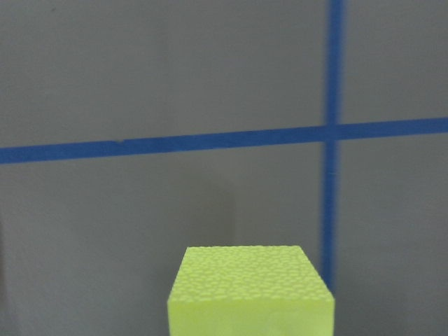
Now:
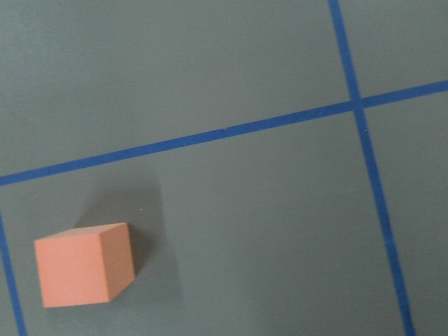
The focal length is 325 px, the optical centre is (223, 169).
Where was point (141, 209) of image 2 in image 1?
out of view
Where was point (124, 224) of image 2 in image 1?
out of view
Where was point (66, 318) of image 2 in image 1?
out of view
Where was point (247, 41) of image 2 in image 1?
[21, 37]
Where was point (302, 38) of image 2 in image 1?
[96, 53]
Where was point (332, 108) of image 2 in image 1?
[121, 150]
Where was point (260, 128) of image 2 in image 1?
[26, 156]
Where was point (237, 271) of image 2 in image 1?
out of view
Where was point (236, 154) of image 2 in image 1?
out of view
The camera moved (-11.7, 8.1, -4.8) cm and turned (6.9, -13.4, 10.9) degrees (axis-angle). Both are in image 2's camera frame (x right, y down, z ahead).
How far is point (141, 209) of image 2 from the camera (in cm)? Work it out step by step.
Same point in image 1: out of view, so can't triangulate
Depth by eye ≈ 32.9 cm
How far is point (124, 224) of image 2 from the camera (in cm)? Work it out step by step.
Same point in image 1: out of view, so can't triangulate
Depth by eye ≈ 32.7 cm
